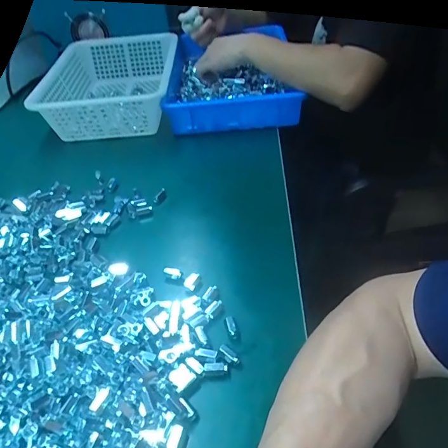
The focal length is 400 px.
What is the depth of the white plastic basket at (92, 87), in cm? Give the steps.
Edge pixels: (24, 101), (167, 88)
True span ≈ 27.2 cm
Apparent span = √((167 - 24)² + (101 - 88)²) = 144 px
Distance = focal length × true span / apparent span = 400 × 27.2 / 144 = 75.6 cm
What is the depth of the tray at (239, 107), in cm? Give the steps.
Edge pixels: (164, 96), (305, 95)
True span ≈ 26.2 cm
Apparent span = √((305 - 164)² + (96 - 95)²) = 141 px
Distance = focal length × true span / apparent span = 400 × 26.2 / 141 = 74.3 cm
